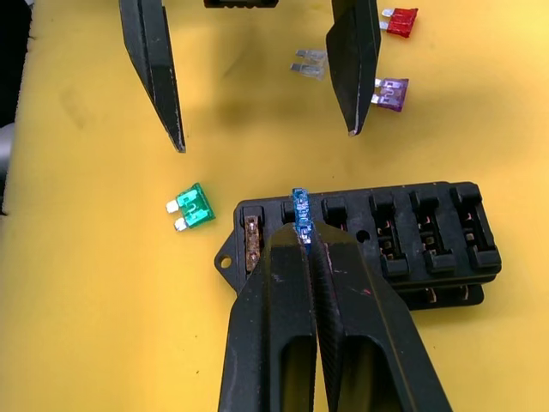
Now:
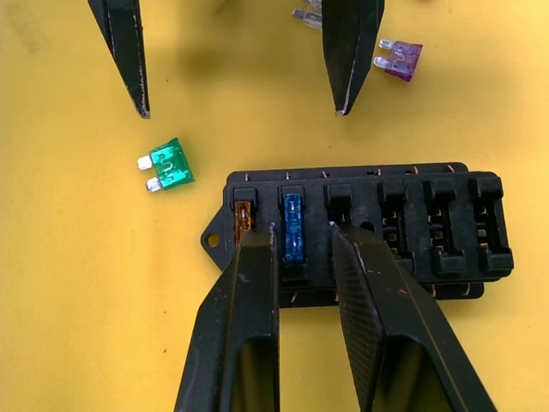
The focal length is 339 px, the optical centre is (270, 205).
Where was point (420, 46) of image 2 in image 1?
[407, 80]
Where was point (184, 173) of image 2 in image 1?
[205, 212]
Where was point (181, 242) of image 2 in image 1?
[207, 269]
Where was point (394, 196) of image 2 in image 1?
[383, 206]
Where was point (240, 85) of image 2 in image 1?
[250, 134]
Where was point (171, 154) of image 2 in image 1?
[194, 197]
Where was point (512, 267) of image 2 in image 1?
[500, 262]
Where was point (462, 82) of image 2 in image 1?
[450, 106]
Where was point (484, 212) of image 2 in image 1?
[469, 218]
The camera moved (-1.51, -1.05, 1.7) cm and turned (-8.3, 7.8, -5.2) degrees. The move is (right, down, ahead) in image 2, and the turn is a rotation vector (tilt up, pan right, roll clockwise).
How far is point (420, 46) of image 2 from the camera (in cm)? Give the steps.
In image 1: (407, 80)
Lens distortion: small
With the camera's turn undone = (407, 80) rotated by (8.3, -7.8, 5.2) degrees = (375, 40)
Shift in x = 375 - 420 = -45 px
Pixels from centre = 375 - 270 = 105 px
Depth = (focal length * move right - pixels from centre * move ahead) / shift = (339 * (-1.51) - 105 * 1.7) / (-45) = (-511.89 - 178.5) / (-45) = -690.39 / (-45) = 15.3 cm
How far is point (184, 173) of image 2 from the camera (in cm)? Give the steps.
In image 1: (205, 212)
Lens distortion: small
With the camera's turn undone = (205, 212) rotated by (8.3, -7.8, 5.2) degrees = (157, 154)
Shift in x = 157 - 184 = -27 px
Pixels from centre = 157 - 270 = -113 px
Depth = (focal length * move right - pixels from centre * move ahead) / shift = (339 * (-1.51) - (-113) * 1.7) / (-27) = (-511.89 - (-192.1)) / (-27) = -319.79 / (-27) = 11.8 cm
